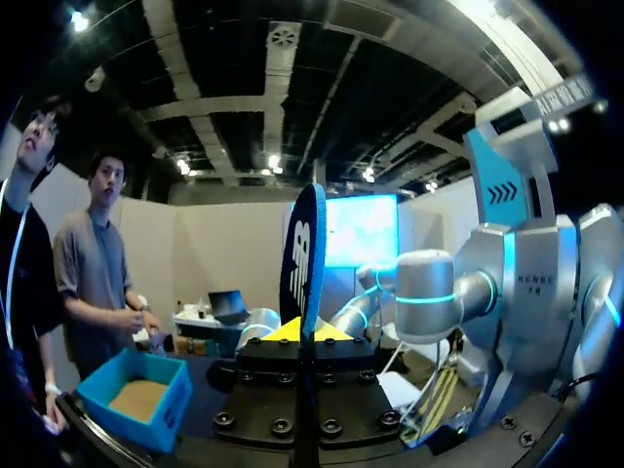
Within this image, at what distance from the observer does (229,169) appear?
19.407 ft

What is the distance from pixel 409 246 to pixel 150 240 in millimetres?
3216

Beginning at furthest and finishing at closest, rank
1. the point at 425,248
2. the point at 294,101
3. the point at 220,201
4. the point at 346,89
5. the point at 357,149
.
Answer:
the point at 220,201, the point at 357,149, the point at 294,101, the point at 346,89, the point at 425,248

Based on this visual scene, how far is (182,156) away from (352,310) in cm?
652.7

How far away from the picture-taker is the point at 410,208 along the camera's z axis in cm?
242.7

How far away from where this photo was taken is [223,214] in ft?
7.529

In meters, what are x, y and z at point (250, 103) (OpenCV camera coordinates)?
(-1.274, -2.850, 3.548)

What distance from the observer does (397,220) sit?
1.690 meters

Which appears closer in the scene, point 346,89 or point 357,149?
point 346,89

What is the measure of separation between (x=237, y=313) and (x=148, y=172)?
573.1 cm

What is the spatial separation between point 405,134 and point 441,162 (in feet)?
6.300

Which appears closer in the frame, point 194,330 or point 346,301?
point 194,330

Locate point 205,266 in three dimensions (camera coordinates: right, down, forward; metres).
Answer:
(-1.263, 0.334, 2.238)

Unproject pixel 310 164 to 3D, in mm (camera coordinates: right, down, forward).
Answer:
(2, -2269, 6006)

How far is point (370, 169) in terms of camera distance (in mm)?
6108

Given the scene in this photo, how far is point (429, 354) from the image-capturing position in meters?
0.994

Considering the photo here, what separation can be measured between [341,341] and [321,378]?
2.2cm

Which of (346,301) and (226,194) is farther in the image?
(226,194)

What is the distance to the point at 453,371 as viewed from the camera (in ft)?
4.759

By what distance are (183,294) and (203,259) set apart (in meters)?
0.556

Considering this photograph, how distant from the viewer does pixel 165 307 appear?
205.8 centimetres

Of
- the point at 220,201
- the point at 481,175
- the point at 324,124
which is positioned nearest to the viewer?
the point at 481,175

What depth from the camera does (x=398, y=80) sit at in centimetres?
295.7
